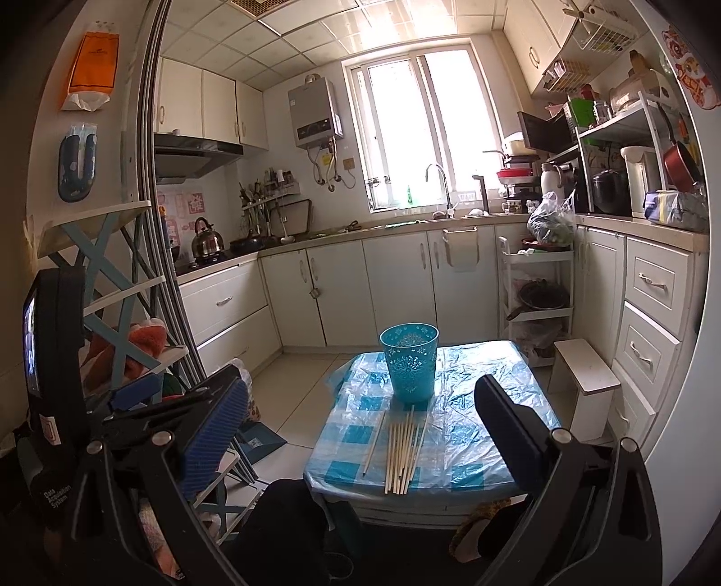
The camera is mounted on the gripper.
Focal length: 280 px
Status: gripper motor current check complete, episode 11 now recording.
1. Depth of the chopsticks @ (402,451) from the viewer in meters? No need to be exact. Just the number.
0.5
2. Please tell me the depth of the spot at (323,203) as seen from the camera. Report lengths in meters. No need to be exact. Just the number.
2.2
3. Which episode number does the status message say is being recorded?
Episode 11
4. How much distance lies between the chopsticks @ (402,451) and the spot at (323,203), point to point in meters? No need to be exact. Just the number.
2.1
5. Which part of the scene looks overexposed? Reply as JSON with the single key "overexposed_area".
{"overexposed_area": "window"}
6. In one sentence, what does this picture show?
A wide-angle view of a kitchen with pale cabinets, where a blue perforated basket and a set of thin wooden sticks sit on a low table with a plastic-covered checked cloth.
